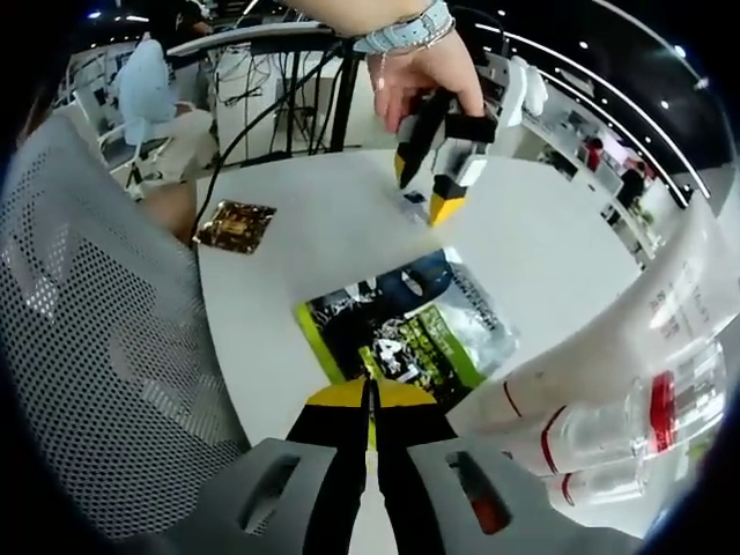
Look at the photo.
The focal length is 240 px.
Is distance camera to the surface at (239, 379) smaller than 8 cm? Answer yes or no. No.
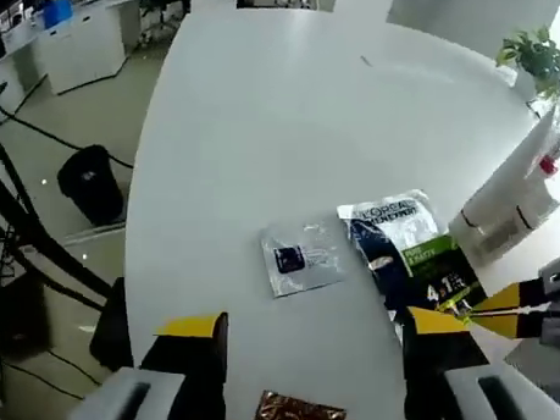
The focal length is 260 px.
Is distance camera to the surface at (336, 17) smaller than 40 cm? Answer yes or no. No.
